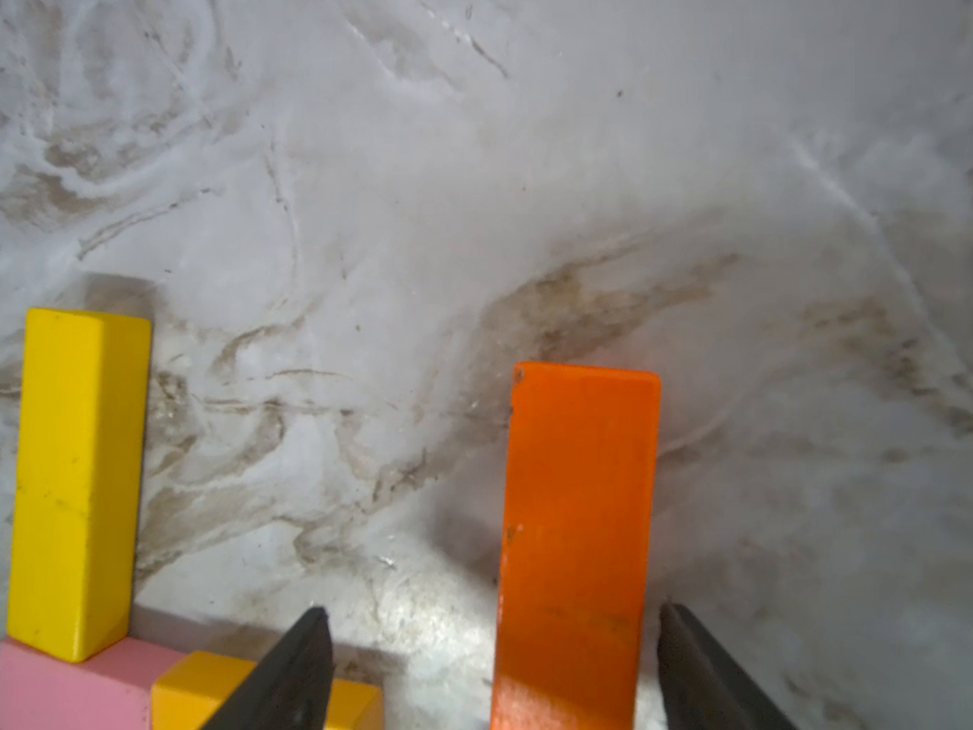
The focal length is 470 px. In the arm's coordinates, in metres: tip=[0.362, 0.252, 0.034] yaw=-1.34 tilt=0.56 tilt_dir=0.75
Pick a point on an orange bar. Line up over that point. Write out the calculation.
Orange bar: at (578, 527)
Going straight down, the gripper lands at: (503, 628)
Gap right in the picture ≈ 0.015 m
Gap up in the picture ≈ 0.021 m
Picture right, in the arm's axes = (cos(yaw), sin(yaw)) = (cos(-1.34), sin(-1.34)) = (0.229, -0.973)
Picture up, in the arm's axes = (-sin(yaw), cos(yaw)) = (0.973, 0.229)
Move = gap right * picture right + gap up * picture up = 0.015 * (0.229, -0.973) + 0.021 * (0.973, 0.229) = (0.024, -0.010) m
Goal = tip + move = (0.362, 0.252) + (0.024, -0.010) = (0.386, 0.242) m
Length of the move = sqrt(0.024^2 + (-0.010)^2) = 0.026 m
Lined up before the move (within 0.02 m)? 0.026 >= 0.02, so no
